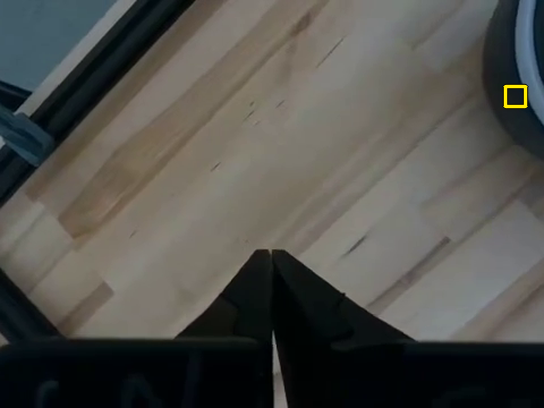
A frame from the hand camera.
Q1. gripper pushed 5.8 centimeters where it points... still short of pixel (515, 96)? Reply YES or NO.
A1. YES

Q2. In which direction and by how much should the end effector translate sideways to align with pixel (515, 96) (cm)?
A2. Compared with the fingertips, pixel (515, 96) sits off to the side by 12.3 centimeters right.

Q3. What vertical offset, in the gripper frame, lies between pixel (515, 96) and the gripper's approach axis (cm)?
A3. For the arm to point straight at pixel (515, 96), its up/down shift in the gripper's own frame is 4.6 centimeters up.

